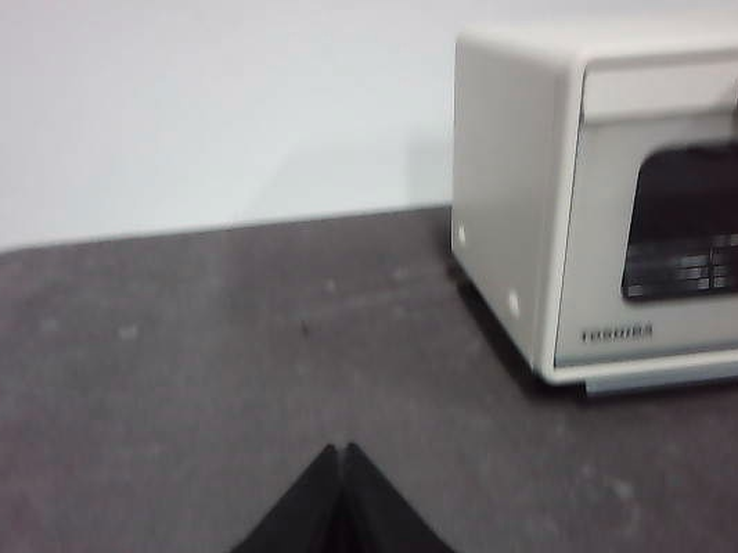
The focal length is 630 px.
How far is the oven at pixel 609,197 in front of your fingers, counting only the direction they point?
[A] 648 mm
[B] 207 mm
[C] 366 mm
B
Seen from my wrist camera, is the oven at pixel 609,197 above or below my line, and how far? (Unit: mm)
Up by 14 mm.
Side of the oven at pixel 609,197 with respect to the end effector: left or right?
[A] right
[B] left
A
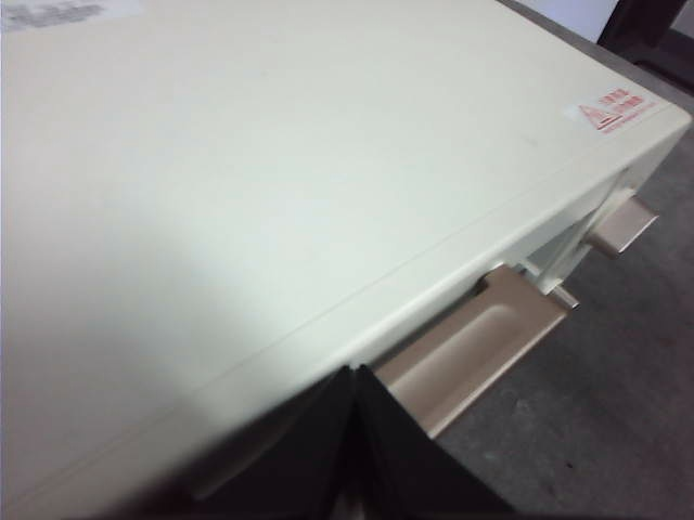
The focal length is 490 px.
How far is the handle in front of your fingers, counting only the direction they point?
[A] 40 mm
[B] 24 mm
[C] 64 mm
B
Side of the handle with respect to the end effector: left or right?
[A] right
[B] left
A
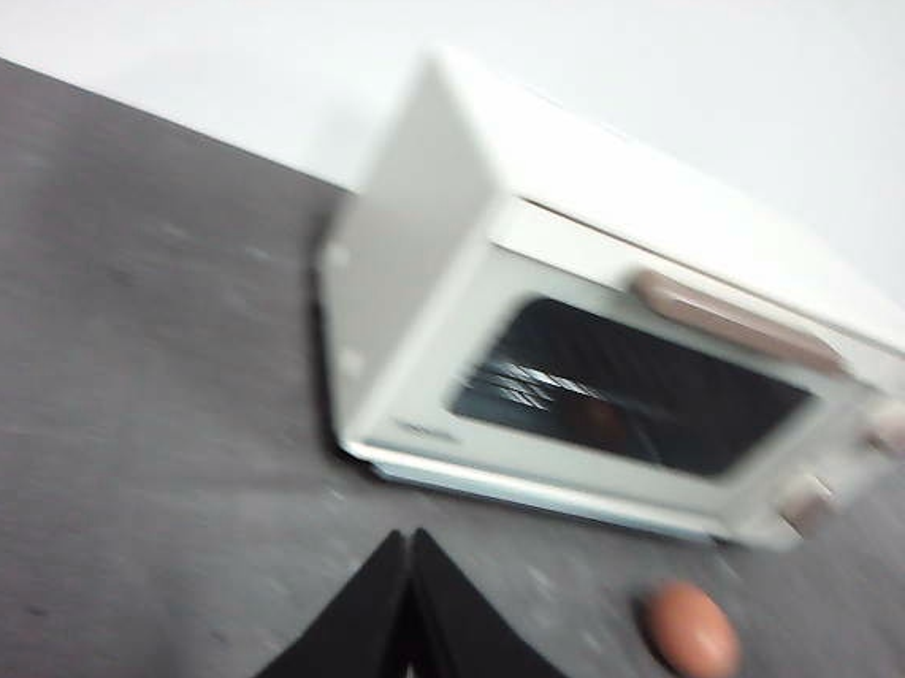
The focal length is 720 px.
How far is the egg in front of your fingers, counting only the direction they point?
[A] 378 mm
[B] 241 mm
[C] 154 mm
B
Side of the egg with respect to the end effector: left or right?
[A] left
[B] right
B
